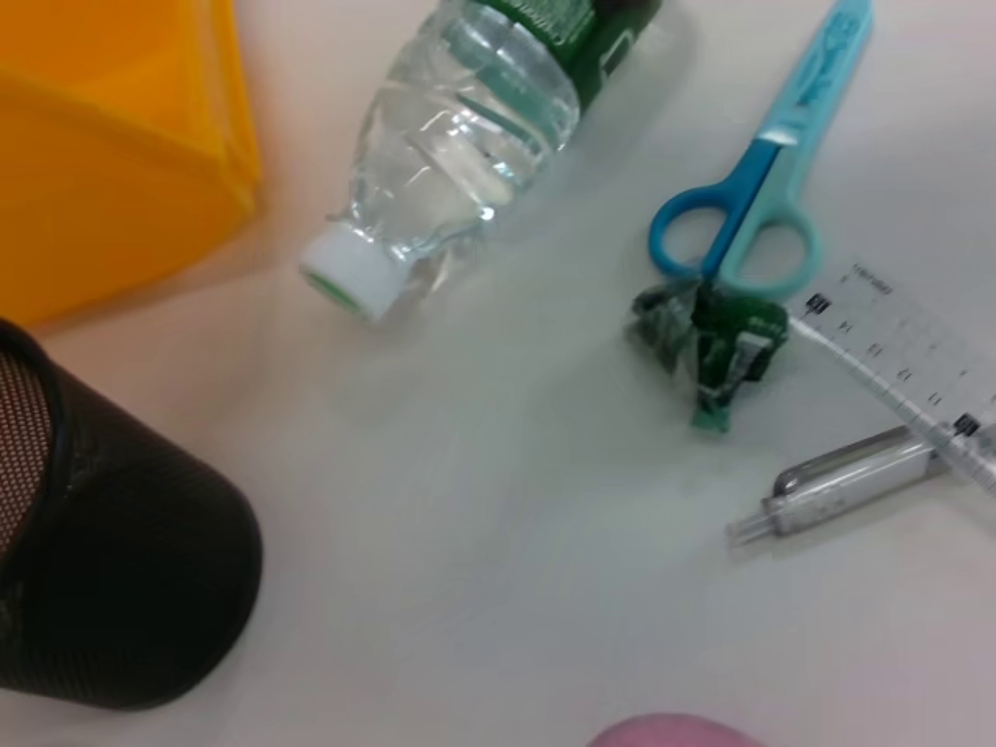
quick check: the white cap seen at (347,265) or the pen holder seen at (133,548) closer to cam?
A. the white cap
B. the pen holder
B
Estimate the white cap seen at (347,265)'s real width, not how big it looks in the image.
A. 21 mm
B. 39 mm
A
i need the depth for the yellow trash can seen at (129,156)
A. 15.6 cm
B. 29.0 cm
B
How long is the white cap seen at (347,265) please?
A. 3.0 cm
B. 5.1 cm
A
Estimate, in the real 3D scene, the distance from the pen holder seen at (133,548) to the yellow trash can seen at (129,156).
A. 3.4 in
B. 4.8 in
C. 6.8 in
B
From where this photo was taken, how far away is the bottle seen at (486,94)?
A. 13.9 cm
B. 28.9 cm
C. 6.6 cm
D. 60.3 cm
B
